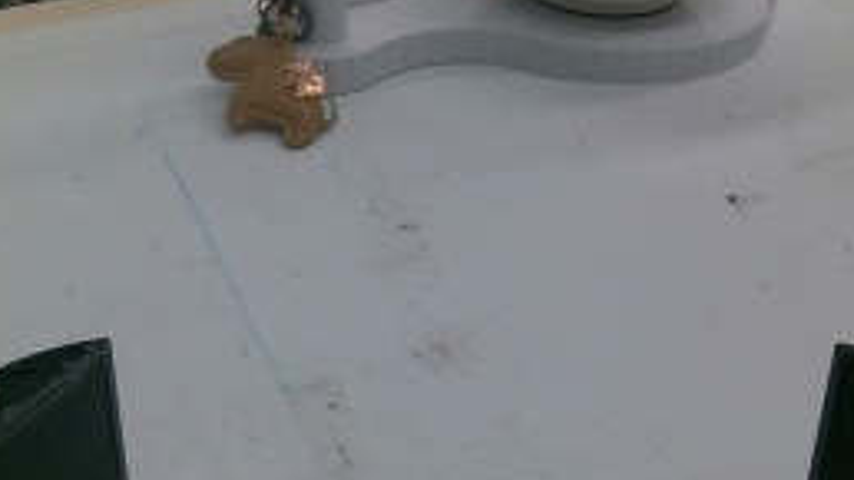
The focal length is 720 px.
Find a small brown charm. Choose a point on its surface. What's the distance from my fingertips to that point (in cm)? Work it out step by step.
Where the fingertips would meet: at (455, 378), depth ≈ 11.4 cm
Small brown charm: at (279, 91), depth ≈ 27.4 cm
Ahead = object depth − fingertip depth = 27.4 − 11.4 = 16.0 cm
Right of the fingertips ≈ -5.3 cm
Down from the fingertips ≈ -9.9 cm
Straight-line distance = √(ahead² + right² + down²) = √(16.0² + (-5.3)² + (-9.9)²) = 19.5 cm
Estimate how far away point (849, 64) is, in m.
0.316
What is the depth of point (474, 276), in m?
0.222
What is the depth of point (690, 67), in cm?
30.2
